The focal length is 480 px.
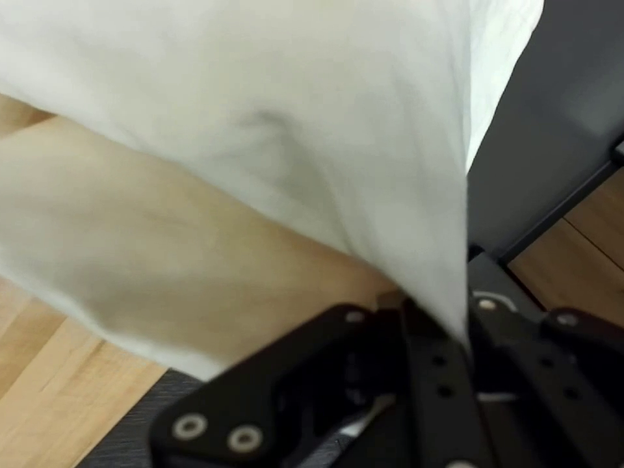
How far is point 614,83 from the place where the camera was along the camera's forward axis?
1.716 meters

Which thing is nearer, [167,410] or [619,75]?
[167,410]

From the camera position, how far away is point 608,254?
1899 millimetres

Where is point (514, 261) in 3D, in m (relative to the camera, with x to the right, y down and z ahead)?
(0.933, 0.127, 2.138)

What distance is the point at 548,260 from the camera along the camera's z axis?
6.702 feet

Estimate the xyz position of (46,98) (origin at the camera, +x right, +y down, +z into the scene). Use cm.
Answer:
(-10.6, -5.5, 20.0)

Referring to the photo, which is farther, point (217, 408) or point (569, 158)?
point (569, 158)

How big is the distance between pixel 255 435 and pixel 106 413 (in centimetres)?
36.4

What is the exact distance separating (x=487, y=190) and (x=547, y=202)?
1.390ft

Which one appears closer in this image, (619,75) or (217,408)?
(217,408)

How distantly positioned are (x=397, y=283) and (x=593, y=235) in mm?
2168

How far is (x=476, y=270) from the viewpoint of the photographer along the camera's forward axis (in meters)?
2.092

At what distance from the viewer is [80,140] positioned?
21.3cm

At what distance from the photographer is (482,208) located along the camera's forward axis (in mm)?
1893

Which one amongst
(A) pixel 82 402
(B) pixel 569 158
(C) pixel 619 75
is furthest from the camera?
(B) pixel 569 158

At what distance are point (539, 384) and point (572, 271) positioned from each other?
2.159 metres

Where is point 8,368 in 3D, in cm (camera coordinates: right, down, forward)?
(-19.7, 8.8, 32.6)

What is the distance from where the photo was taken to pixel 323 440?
0.361 ft

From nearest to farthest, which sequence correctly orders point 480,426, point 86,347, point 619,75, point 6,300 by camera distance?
point 480,426 < point 6,300 < point 86,347 < point 619,75

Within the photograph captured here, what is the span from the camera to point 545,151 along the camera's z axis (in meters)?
1.819

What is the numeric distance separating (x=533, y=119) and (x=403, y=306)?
178.7cm

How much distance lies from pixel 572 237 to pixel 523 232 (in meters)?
0.207

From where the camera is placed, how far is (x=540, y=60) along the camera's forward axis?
1.500m
